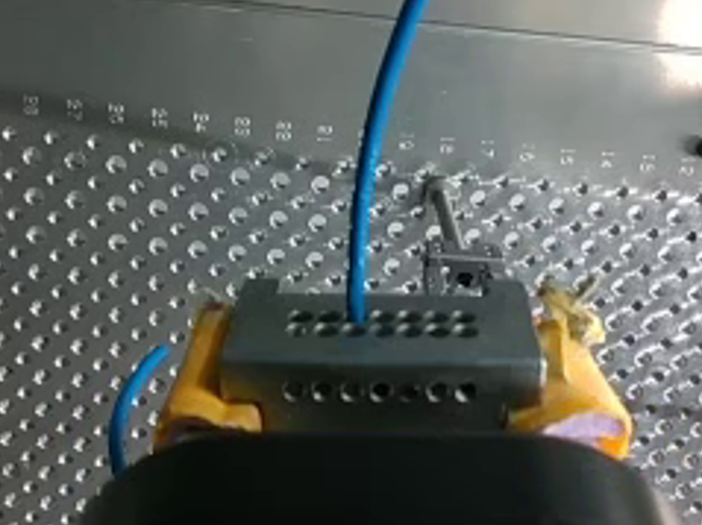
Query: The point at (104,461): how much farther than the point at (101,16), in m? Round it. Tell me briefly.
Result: About 0.08 m further away.
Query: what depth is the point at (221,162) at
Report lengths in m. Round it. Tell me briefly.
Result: Close to 0.44 m.
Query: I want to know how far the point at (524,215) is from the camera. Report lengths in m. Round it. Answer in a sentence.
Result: It's 0.45 m away.
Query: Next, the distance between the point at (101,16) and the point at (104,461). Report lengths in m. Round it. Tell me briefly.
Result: Around 0.24 m.
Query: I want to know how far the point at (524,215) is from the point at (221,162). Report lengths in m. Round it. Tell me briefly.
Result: ~0.15 m
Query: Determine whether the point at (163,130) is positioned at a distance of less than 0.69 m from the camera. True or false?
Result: True.
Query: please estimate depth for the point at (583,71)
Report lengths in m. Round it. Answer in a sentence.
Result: That's 0.42 m.
